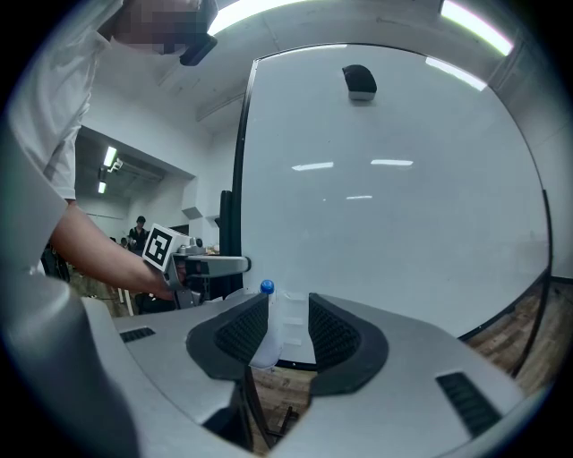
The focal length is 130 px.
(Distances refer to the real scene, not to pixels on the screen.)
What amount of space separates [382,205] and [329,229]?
9.3 centimetres

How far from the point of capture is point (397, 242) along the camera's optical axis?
0.574 feet

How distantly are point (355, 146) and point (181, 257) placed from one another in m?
0.346

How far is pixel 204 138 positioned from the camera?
1994 millimetres

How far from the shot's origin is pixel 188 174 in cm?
185.0

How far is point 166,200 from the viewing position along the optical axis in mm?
2557

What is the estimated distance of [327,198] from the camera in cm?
20.0

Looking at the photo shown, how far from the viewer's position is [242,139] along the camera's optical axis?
24.3 cm

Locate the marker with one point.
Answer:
(266, 288)

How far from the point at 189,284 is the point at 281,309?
0.163 m

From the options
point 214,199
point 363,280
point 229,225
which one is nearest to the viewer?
point 363,280

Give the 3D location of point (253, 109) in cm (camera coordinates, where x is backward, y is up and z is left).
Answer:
(-23.9, 26.4, 7.5)

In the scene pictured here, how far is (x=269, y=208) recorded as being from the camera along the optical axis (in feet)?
0.719

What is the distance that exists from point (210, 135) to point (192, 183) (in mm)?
1074

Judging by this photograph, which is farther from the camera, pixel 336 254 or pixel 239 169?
pixel 239 169

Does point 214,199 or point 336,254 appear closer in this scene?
point 336,254

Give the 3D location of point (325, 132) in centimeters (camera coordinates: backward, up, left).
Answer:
(-20.1, 16.5, -6.5)

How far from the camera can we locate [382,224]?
182 millimetres
